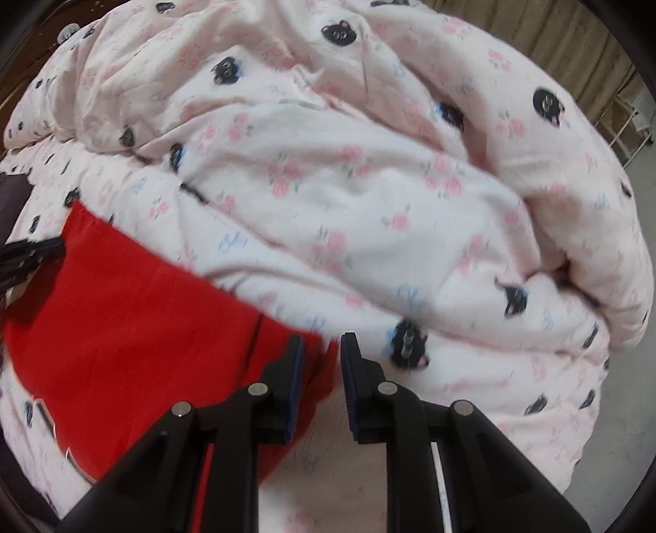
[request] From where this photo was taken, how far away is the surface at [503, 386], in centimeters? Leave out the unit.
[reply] 15.2
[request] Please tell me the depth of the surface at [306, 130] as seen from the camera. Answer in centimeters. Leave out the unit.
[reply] 14.1
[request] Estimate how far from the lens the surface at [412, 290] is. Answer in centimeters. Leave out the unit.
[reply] 13.8
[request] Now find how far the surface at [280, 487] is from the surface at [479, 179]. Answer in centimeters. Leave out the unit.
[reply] 26.0
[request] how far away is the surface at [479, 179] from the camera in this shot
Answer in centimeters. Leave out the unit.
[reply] 13.4
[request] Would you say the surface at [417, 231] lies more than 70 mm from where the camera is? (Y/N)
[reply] Y.
